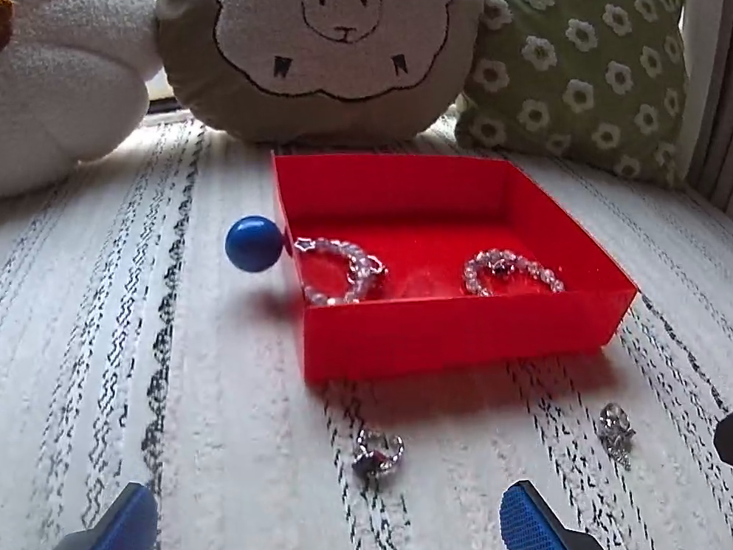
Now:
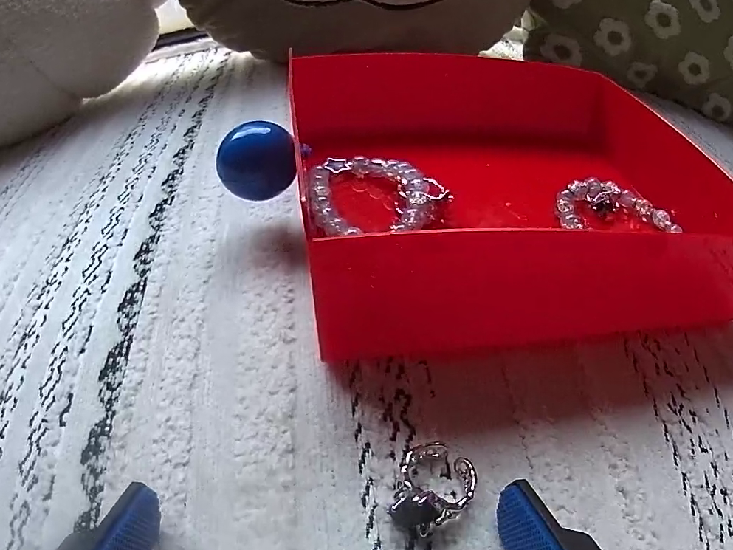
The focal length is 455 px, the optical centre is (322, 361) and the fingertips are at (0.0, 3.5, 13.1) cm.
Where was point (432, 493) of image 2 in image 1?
[376, 451]
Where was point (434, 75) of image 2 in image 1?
[378, 172]
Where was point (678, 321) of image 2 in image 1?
[548, 349]
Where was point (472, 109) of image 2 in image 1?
[407, 197]
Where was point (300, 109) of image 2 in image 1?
[284, 203]
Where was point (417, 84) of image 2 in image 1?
[365, 179]
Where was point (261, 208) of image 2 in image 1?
[252, 276]
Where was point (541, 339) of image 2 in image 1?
[446, 364]
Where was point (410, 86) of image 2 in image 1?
[360, 181]
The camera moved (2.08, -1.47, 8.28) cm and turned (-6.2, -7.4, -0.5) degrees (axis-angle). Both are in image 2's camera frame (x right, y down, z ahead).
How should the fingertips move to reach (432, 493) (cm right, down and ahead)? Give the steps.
Match in image 1: (376, 451)
Lens distortion: small
Corrected for the turn = (376, 451) rotated by (6.2, 7.4, 0.5) degrees = (435, 403)
Parallax in y = 403 - 493 = -90 px
Pixels from centre = 403 - 361 = 42 px
Depth = (focal length * move down - pixels from centre * move ahead) / parallax = (455 * (-1.47) - 42 * 8.28) / (-90) = (-668.85 - 347.76) / (-90) = -1016.61 / (-90) = 11.3 cm
Right of the camera: about 2.9 cm
Down from the camera: about 3.5 cm
Offset = (right, down, depth) - fingertips = (2.9, 3.5, 11.3) - (0.0, 3.5, 13.1) = (2.9, 0.0, -1.8) cm
Would closing now pinch that exact spot? maybe
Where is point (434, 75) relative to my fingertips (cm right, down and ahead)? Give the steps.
Match in image 1: (378, 172)
Lens distortion: too large to triangulate
Estimated depth: about 21.9 cm
Right of the camera: about 6.5 cm
Down from the camera: about -16.5 cm
Offset = (right, down, depth) - fingertips = (6.5, -16.5, 21.9) - (0.0, 3.5, 13.1) = (6.5, -20.0, 8.8) cm
Would closing now pinch that exact spot? no
